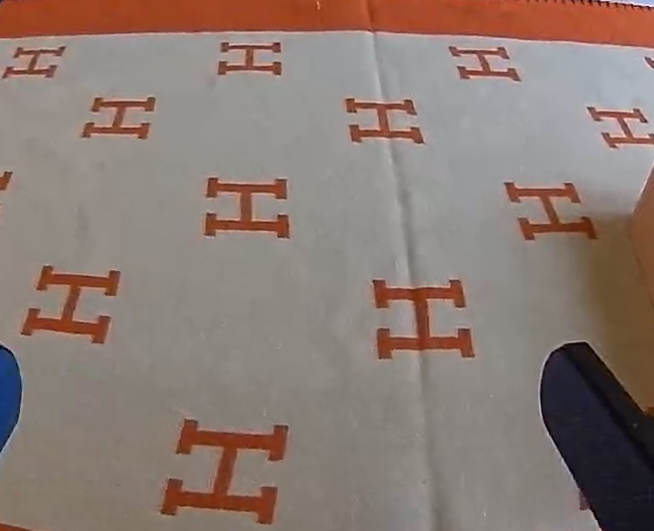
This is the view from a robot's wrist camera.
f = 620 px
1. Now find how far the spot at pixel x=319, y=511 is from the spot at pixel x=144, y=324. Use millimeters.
123 mm or so.
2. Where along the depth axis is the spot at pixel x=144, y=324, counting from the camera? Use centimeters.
29.1 cm or so.
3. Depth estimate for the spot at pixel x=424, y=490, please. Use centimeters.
The camera is 24.5 cm from the spot at pixel x=424, y=490.
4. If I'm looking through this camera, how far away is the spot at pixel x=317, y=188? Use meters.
0.350 m.
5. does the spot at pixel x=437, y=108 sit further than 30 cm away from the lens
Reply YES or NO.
YES
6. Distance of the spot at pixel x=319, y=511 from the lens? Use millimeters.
239 mm or so.
